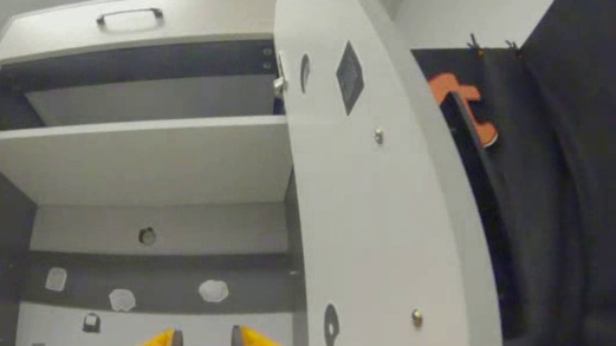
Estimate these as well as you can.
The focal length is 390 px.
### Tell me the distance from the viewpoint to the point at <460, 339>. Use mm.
Somewhere near 110 mm.

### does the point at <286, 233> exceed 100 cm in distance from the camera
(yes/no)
no

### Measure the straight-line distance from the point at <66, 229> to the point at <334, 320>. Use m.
Straight line: 0.586 m.

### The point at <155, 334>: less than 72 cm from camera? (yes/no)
yes

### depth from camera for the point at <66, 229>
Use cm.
Estimated at 60.7 cm.

